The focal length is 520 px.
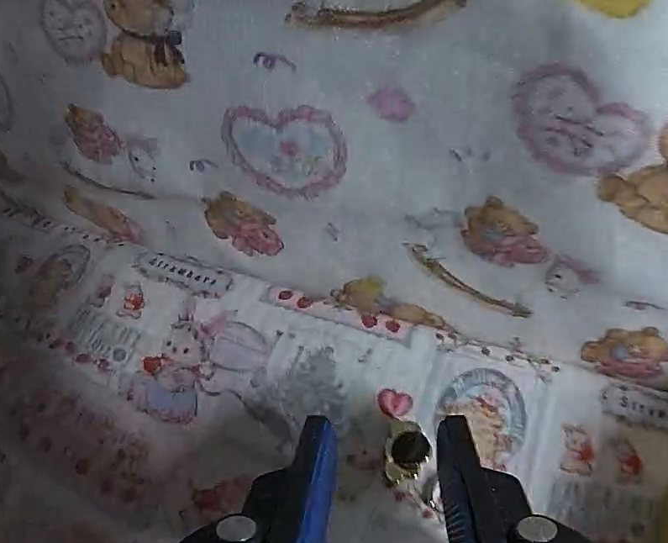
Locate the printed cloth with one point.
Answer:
(185,270)

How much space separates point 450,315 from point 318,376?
0.046 meters

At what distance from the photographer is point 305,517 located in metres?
0.082

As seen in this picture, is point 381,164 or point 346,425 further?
point 346,425

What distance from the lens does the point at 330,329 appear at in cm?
16.9

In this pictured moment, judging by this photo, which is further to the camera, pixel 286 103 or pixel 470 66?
pixel 286 103

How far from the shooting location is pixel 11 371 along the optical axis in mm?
166

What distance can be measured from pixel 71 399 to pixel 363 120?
0.131m

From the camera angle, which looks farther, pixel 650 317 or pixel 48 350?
pixel 48 350

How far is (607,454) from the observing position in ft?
0.431

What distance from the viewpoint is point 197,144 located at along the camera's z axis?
0.143 metres

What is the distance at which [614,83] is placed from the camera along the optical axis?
0.267ft

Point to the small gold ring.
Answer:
[405, 456]

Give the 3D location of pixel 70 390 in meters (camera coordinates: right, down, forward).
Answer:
(-0.092, 0.040, 0.159)

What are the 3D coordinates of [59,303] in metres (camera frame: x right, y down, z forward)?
(-0.111, 0.011, 0.186)

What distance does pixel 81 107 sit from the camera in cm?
14.6

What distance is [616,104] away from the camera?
85mm

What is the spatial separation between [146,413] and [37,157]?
0.367 feet
